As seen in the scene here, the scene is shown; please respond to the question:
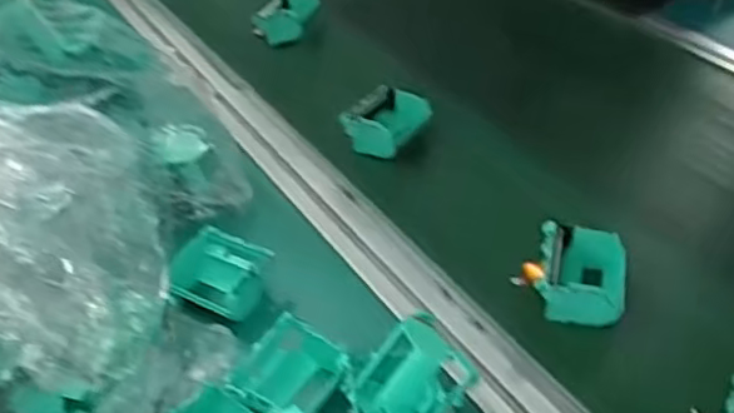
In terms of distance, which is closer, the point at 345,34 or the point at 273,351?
the point at 273,351

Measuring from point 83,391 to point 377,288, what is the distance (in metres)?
0.24

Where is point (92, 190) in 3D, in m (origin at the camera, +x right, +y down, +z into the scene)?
(-0.165, -0.009, 0.471)

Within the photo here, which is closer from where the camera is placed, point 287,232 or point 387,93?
point 287,232

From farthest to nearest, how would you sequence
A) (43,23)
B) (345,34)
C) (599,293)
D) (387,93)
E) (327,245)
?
(345,34)
(387,93)
(327,245)
(43,23)
(599,293)

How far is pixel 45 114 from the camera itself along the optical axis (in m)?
0.47

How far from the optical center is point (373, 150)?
754 mm

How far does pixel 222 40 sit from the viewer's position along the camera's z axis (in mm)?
1150

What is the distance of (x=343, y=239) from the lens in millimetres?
686

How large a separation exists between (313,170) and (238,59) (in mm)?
440

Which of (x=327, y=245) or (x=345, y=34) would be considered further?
(x=345, y=34)

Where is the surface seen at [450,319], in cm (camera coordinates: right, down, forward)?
(6.3, 8.6, 59.5)

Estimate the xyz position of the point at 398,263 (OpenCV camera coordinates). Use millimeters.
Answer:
(27, 47, 654)

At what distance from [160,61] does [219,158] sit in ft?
0.43

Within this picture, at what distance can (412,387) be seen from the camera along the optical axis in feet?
1.60

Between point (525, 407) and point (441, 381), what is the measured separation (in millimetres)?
66

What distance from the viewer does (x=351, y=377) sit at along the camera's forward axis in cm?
51.6

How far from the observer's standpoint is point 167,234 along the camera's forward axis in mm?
680

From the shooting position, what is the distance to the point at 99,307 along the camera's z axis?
19.00 inches

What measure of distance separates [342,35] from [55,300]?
63.8cm

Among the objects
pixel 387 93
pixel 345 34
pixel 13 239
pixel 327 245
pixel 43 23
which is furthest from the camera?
pixel 345 34

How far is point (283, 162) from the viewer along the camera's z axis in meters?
0.77

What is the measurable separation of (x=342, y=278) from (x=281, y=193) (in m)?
0.12
